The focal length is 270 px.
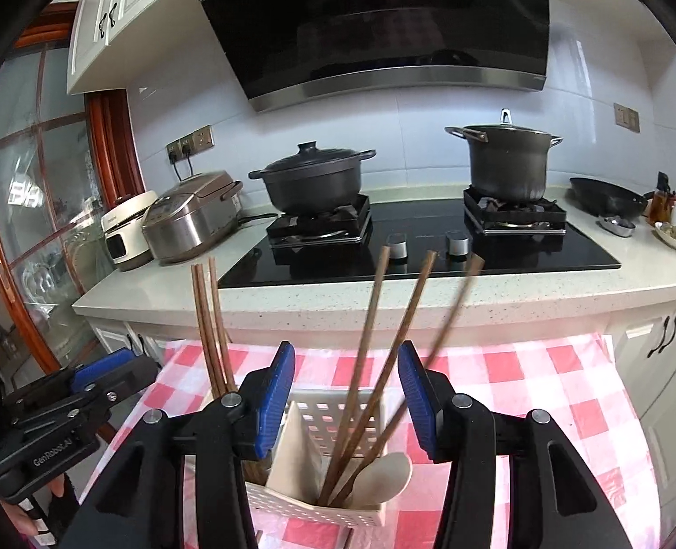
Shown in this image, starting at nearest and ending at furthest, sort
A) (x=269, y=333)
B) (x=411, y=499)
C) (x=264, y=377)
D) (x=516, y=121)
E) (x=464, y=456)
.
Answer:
(x=464, y=456) < (x=264, y=377) < (x=411, y=499) < (x=269, y=333) < (x=516, y=121)

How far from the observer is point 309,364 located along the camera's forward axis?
41.4 cm

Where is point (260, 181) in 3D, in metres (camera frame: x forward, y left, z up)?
(0.929, 0.286, 0.343)

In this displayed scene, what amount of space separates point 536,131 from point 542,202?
162mm

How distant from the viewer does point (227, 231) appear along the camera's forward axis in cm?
78.5

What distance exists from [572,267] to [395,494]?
0.447 m

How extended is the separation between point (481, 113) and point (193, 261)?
975 mm

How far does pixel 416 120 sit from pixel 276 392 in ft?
2.838

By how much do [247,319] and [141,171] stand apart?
114.1 cm

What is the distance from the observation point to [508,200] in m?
0.466

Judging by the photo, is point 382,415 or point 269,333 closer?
point 382,415

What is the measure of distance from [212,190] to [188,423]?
77.3 cm

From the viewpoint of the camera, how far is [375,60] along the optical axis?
21.86 inches

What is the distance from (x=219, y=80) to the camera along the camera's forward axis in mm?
745

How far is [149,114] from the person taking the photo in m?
0.841

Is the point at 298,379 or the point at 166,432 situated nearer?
the point at 166,432

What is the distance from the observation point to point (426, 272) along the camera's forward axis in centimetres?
15.9

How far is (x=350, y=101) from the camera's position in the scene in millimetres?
736

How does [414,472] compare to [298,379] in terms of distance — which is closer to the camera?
[414,472]

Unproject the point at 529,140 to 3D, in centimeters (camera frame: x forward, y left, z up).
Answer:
(38.2, -36.6, 26.3)

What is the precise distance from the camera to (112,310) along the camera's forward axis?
1.781 ft

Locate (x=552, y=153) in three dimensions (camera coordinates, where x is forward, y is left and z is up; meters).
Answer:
(0.646, -0.726, 0.423)

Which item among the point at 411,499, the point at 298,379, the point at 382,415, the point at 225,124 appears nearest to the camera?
the point at 382,415
